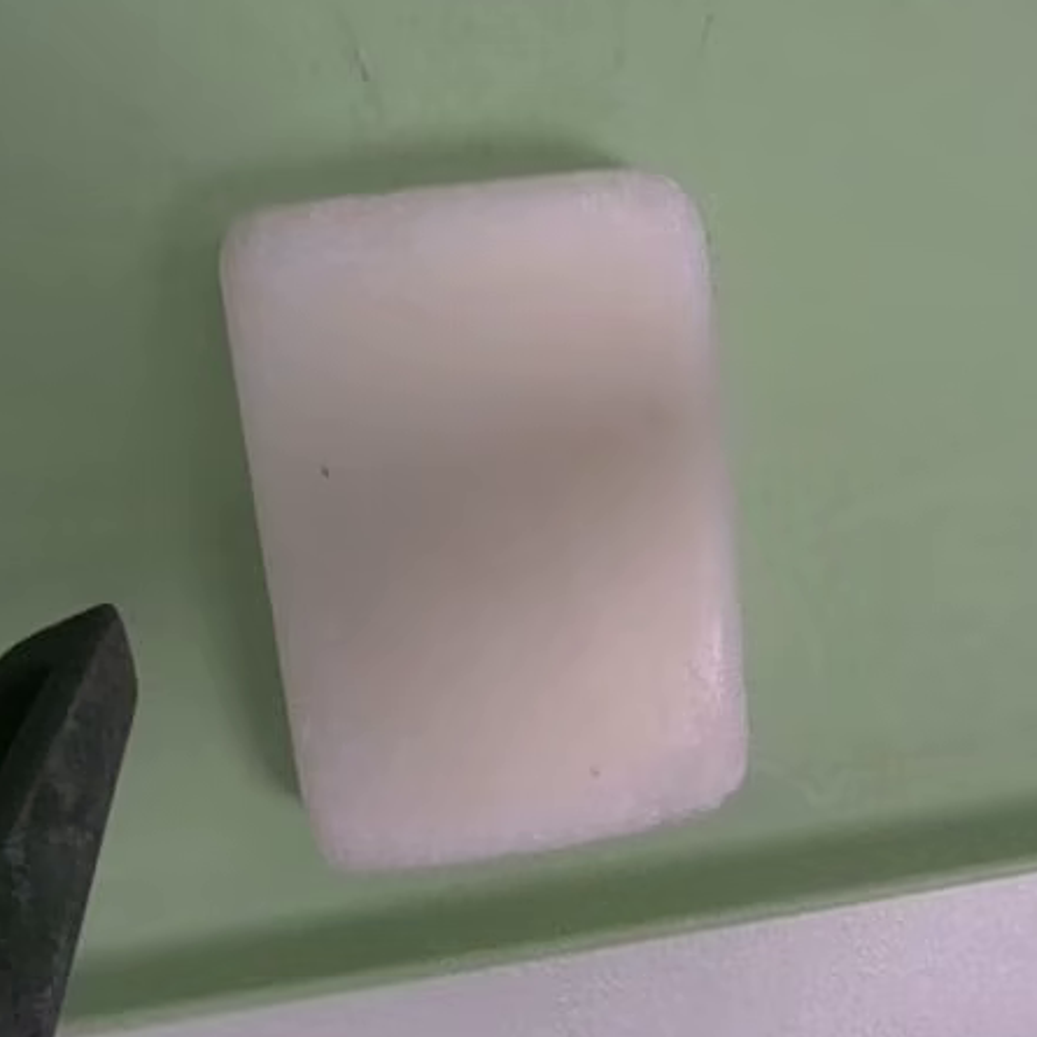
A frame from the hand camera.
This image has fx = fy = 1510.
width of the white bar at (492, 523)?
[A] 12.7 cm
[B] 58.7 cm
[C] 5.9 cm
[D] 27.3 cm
C
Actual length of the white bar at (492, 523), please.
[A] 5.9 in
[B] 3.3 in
B
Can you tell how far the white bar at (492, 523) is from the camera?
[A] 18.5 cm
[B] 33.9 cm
A
